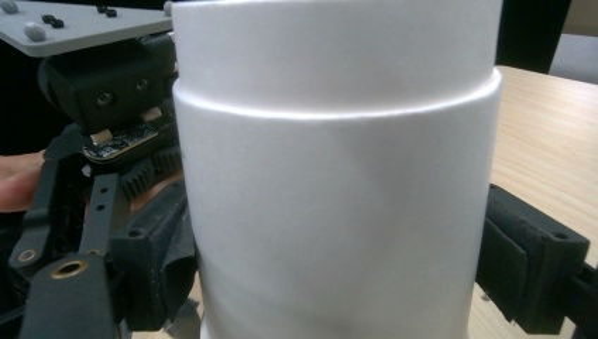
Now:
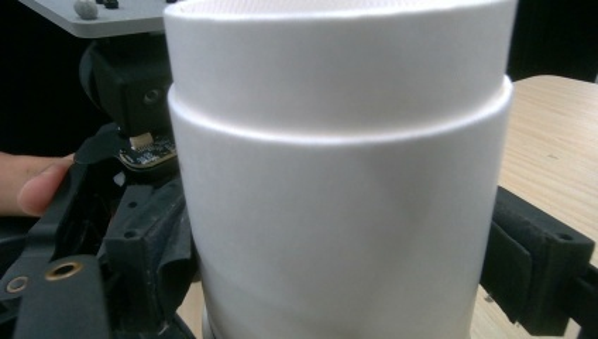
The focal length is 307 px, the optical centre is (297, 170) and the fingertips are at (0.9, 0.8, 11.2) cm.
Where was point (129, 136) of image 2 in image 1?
[89, 133]
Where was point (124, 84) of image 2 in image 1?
[77, 90]
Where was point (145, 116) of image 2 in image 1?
[100, 116]
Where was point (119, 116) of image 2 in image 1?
[77, 117]
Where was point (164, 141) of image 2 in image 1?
[122, 136]
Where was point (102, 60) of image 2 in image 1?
[56, 72]
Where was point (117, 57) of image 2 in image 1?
[69, 69]
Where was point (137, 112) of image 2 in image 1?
[92, 113]
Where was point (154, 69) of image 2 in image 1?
[104, 76]
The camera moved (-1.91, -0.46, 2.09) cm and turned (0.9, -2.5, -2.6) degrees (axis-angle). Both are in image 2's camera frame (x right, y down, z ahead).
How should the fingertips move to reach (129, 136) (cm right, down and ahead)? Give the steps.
Match in image 1: (89, 133)
Lens distortion: small, but the shift is too small to rely on once the turn is undone
Depth by eye: about 13.5 cm
Right of the camera = (x - centre x) * depth / focal length = (129 - 297) * 13.5 / 307 = -7.4 cm
Down from the camera = (y - centre y) * depth / focal length = (136 - 170) * 13.5 / 307 = -1.5 cm
From the fingertips = (right, down, depth) - fingertips = (-7.4, -1.5, 13.5) - (0.9, 0.8, 11.2) = (-8.3, -2.3, 2.3) cm
Would the fingertips close on that exact spot? no
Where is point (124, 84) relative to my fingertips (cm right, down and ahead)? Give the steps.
Match in image 1: (77, 90)
Lens distortion: small, but the shift is too small to rely on once the turn is undone
Depth by eye: about 11.6 cm
Right of the camera = (x - centre x) * depth / focal length = (124 - 297) * 11.6 / 307 = -6.5 cm
Down from the camera = (y - centre y) * depth / focal length = (84 - 170) * 11.6 / 307 = -3.2 cm
From the fingertips = (right, down, depth) - fingertips = (-6.5, -3.2, 11.6) - (0.9, 0.8, 11.2) = (-7.4, -4.0, 0.4) cm
Would the fingertips close on that exact spot? no
